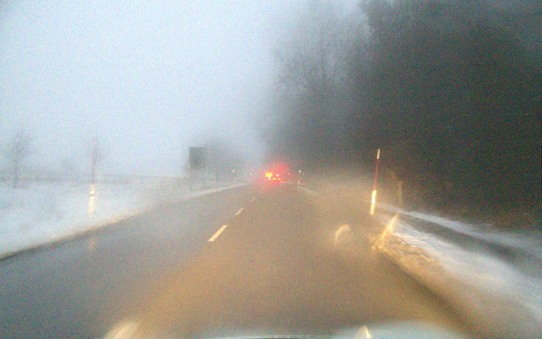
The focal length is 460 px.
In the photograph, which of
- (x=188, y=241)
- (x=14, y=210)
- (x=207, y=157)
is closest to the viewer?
(x=188, y=241)

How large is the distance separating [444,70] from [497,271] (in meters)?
7.87

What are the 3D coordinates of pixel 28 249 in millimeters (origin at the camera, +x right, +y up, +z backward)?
(-4710, -1511, -8708)

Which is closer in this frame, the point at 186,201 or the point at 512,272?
the point at 512,272

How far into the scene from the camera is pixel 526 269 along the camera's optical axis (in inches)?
312

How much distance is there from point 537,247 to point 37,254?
11.0 metres

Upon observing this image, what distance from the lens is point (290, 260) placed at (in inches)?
312

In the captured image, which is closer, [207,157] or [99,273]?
[99,273]

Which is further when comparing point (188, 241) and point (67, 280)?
point (188, 241)

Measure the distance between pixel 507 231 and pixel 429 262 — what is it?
7.84 meters

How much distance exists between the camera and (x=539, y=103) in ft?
32.3

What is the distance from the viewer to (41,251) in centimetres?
884

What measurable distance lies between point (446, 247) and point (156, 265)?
5.97m

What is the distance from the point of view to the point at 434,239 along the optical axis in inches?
430

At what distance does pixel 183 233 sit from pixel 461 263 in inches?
251

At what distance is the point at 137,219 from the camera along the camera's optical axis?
14449 millimetres

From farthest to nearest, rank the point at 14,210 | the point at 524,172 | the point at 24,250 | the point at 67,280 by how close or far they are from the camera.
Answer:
the point at 14,210, the point at 524,172, the point at 24,250, the point at 67,280

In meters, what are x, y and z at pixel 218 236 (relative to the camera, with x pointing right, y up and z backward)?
(-1.32, -1.54, -10.52)

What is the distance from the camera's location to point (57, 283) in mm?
6339

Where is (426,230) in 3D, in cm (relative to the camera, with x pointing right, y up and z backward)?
(431, -171, -1298)

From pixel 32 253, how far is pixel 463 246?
9.02 metres

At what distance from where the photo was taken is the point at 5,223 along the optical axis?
43.2 feet

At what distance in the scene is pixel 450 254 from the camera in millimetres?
8372
